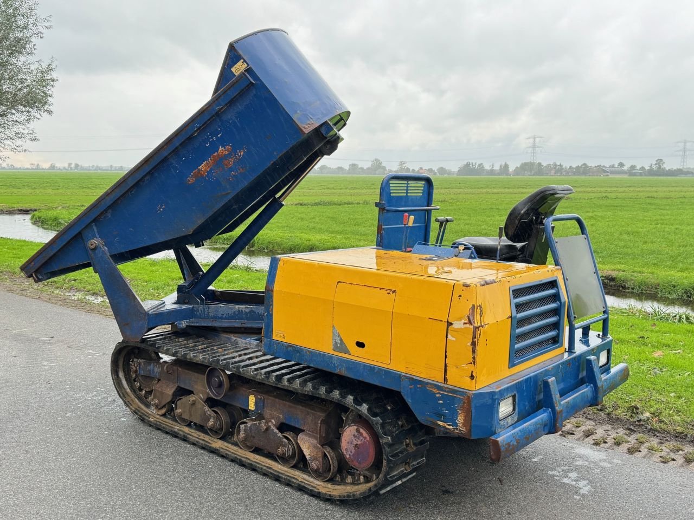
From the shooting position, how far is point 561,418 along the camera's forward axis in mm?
3738

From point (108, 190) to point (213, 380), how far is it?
1774mm

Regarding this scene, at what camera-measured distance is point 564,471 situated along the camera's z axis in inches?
171

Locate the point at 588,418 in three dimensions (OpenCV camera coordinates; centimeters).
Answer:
(207, 136, 525)

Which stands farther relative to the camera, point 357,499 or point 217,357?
point 217,357

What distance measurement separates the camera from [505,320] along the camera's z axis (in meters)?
3.51

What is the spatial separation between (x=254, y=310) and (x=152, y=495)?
1689 millimetres

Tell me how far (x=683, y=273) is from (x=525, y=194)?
46.8 meters

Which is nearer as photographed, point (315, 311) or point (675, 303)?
point (315, 311)

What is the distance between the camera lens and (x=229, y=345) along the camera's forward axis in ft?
16.4

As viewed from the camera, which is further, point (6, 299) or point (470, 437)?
point (6, 299)

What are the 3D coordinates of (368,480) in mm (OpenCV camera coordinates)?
(137, 1413, 3914)

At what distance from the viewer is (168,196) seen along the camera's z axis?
483cm

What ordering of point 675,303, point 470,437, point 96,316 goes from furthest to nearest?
point 675,303
point 96,316
point 470,437

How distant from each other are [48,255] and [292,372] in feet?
8.47

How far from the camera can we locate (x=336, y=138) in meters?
4.94

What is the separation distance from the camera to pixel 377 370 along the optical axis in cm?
364

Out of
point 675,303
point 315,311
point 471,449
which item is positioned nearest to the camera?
point 315,311

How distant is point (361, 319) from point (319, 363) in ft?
1.56

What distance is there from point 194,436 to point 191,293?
1318 millimetres

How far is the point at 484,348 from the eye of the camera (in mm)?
3350

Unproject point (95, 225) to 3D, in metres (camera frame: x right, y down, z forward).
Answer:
(-2.10, -0.29, 5.08)

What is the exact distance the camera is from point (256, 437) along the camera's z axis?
4449 mm
